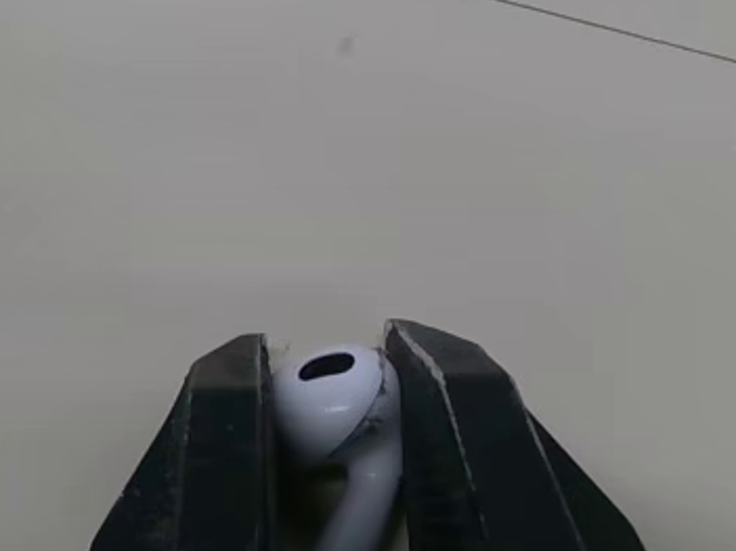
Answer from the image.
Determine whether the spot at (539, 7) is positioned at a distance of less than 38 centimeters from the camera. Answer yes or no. Yes.
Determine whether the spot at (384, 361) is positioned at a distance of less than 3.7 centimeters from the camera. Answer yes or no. No.
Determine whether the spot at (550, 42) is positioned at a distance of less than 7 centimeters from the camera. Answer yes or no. No.
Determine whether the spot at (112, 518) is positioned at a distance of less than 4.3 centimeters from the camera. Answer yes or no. No.
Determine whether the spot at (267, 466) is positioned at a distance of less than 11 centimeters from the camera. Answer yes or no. Yes.
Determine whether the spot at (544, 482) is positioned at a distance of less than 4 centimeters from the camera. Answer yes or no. No.
